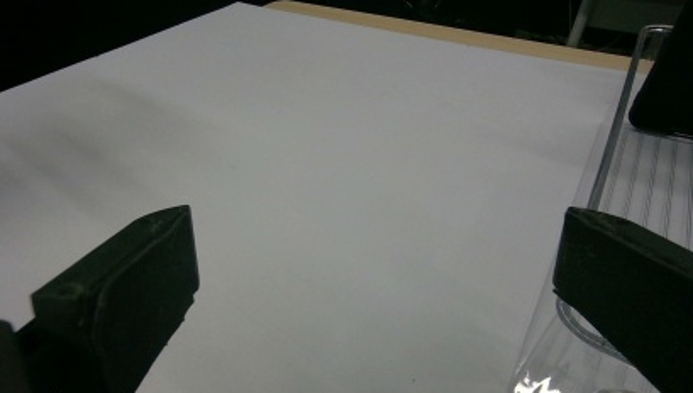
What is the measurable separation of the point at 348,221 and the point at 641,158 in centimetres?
21.3

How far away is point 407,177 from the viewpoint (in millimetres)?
266

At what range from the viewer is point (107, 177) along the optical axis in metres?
0.288

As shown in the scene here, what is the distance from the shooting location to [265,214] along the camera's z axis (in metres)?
0.248

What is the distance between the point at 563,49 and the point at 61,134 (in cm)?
55.4

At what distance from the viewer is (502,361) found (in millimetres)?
170

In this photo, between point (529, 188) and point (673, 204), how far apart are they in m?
0.082

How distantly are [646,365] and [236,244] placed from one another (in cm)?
20.4

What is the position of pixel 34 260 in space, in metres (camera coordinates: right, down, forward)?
(-0.199, 0.041, 0.231)

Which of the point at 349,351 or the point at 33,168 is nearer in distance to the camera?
the point at 349,351

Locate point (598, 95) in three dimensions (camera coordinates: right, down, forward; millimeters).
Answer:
(223, -89, 324)

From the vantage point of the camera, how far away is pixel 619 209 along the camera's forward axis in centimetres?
22.9

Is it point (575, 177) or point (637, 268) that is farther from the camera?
point (575, 177)

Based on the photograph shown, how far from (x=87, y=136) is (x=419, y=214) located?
0.308m

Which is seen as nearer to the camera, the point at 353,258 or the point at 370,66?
the point at 353,258

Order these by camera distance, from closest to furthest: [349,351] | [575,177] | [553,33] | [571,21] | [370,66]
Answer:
[349,351]
[575,177]
[370,66]
[571,21]
[553,33]

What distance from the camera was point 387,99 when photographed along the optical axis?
0.346 metres

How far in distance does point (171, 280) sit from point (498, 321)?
6.44 inches

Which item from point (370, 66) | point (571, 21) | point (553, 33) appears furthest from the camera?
point (553, 33)

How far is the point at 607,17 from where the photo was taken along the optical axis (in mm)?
1349

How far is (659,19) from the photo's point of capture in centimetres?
126.8

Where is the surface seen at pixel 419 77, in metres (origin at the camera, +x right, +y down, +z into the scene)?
(0.074, -0.121, 0.373)

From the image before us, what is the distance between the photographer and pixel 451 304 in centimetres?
19.2
